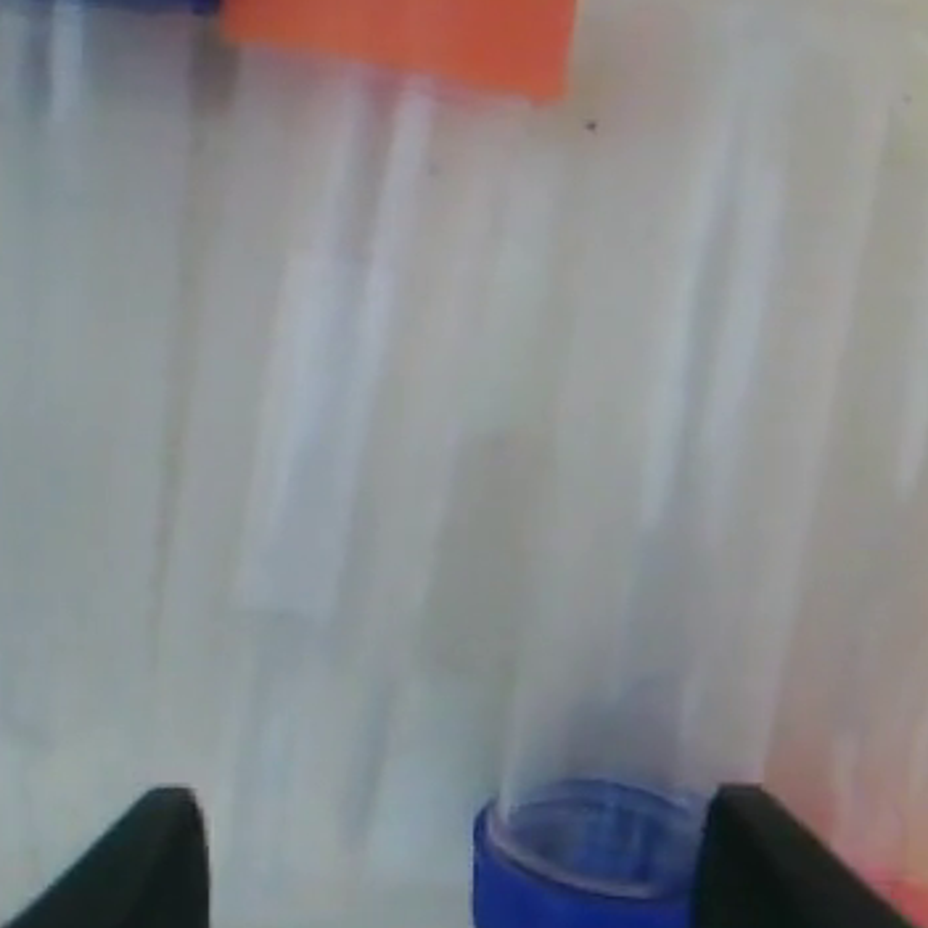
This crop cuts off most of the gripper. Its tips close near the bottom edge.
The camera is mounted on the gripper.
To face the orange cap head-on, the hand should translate 5 mm to the left and 75 mm up.
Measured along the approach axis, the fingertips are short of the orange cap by 32 mm.
